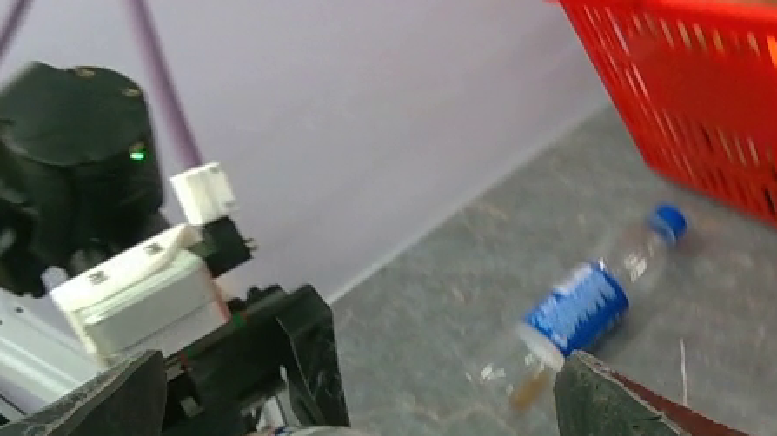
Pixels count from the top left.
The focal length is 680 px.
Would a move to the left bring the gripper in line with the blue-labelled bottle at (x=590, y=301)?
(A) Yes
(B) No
(B) No

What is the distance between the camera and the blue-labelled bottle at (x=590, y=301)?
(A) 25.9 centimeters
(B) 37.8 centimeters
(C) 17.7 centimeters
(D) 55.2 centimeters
(D) 55.2 centimeters

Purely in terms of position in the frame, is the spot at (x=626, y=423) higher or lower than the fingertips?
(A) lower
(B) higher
(A) lower

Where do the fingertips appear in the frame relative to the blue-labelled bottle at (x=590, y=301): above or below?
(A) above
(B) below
(B) below

